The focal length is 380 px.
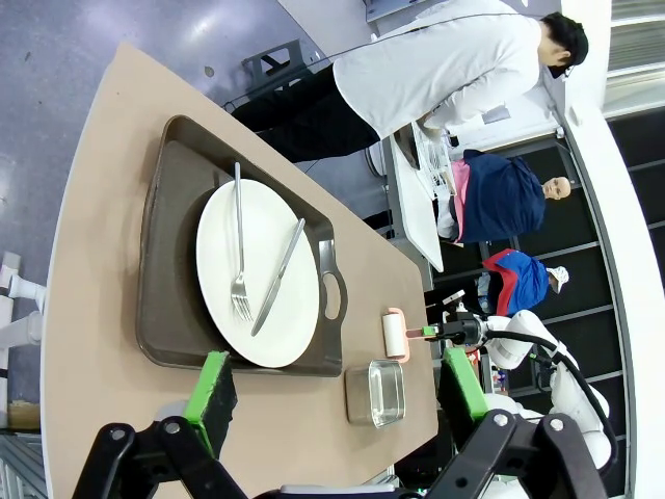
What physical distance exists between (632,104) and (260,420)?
538.4 centimetres

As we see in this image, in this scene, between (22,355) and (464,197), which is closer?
(22,355)

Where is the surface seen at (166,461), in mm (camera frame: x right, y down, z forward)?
(-46, 57, 87)

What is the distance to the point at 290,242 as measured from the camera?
0.574m

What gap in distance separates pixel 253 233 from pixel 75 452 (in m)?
0.351

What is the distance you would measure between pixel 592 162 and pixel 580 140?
0.332 meters

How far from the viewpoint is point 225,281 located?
44.0 centimetres

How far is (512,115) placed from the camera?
449.1 centimetres

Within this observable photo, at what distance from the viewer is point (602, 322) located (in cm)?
367.9

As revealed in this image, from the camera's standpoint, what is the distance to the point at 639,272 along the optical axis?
3311mm

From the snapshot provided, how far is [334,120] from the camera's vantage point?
48.98 inches

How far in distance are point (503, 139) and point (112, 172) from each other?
201.15 inches

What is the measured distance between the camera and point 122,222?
337mm

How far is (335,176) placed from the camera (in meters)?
2.880

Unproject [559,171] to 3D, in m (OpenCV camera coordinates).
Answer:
(3.046, -1.127, 4.340)

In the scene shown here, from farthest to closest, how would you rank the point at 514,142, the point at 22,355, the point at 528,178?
the point at 514,142 > the point at 528,178 > the point at 22,355

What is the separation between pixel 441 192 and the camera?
2.103m

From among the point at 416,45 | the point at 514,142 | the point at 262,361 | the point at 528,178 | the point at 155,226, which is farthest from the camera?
the point at 514,142

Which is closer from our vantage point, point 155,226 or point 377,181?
point 155,226

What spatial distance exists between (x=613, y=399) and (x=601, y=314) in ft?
3.481

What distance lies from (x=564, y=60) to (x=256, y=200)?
4.045 feet

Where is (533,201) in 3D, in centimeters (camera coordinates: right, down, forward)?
(124.3, -33.3, 208.9)

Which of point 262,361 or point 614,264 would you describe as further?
point 614,264
